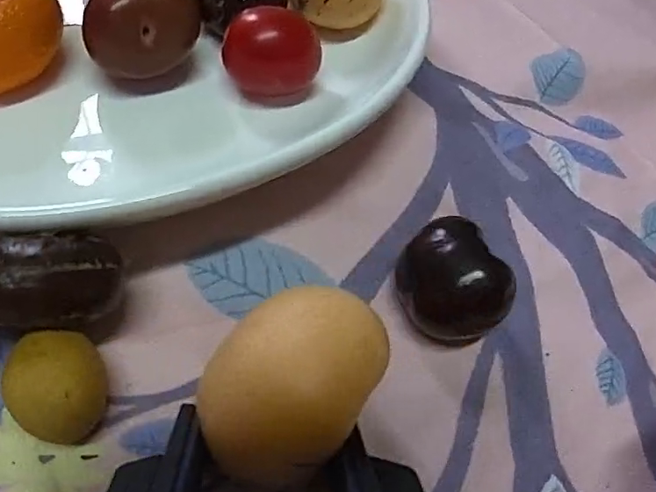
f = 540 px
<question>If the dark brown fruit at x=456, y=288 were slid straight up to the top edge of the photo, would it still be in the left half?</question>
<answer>no</answer>
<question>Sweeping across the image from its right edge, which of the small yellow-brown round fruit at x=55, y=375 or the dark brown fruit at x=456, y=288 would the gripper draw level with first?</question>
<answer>the dark brown fruit</answer>
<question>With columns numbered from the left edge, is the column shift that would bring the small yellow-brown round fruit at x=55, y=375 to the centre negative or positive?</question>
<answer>positive</answer>
